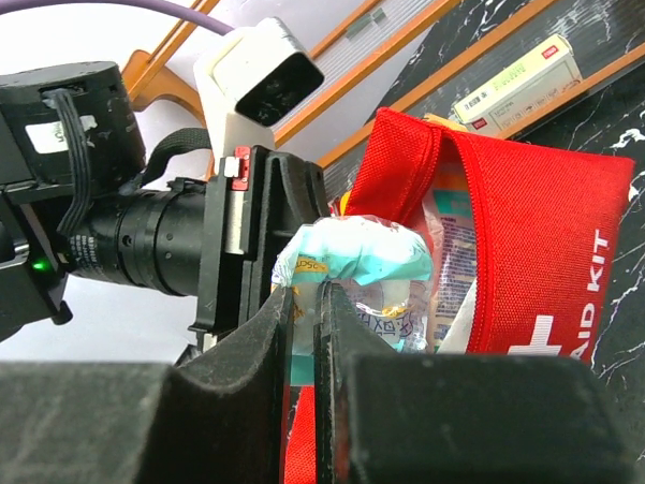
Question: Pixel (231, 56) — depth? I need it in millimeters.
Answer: 195 millimeters or so.

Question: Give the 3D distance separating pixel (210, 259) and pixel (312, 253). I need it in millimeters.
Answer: ~74 millimeters

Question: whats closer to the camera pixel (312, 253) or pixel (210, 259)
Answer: That's pixel (312, 253).

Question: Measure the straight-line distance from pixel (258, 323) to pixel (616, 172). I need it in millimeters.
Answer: I get 170 millimeters.

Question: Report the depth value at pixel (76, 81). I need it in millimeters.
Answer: I'd estimate 188 millimeters.

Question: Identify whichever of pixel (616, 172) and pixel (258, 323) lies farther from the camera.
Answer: Looks like pixel (616, 172).

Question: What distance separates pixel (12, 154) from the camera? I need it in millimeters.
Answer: That's 198 millimeters.

